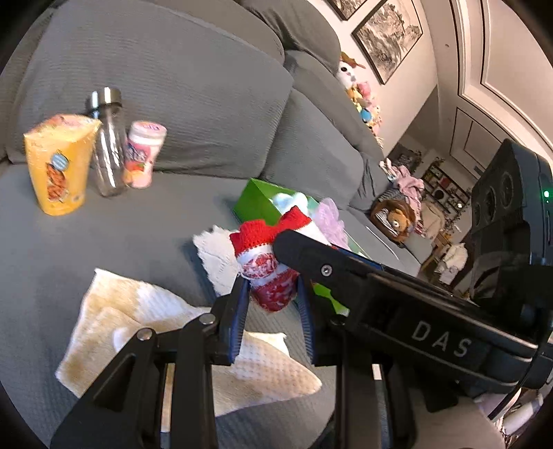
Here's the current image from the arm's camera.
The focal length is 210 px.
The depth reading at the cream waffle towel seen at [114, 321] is 0.128 meters.
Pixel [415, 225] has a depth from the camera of 1.293 meters.
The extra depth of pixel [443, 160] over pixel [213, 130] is 3.077 meters.
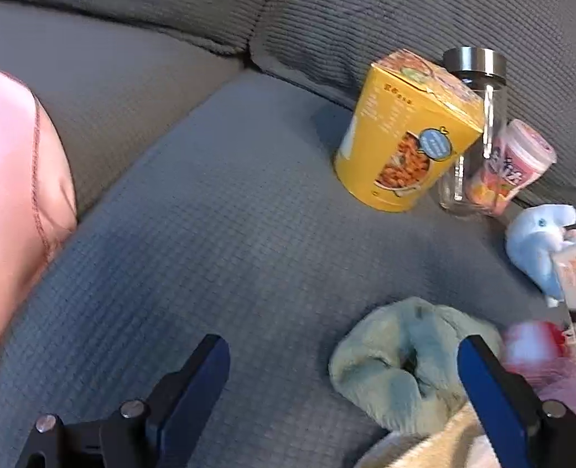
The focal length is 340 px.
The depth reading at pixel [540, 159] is 0.270 meters.
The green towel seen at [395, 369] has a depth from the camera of 0.160 meters.
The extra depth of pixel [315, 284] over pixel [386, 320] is 0.030 meters.
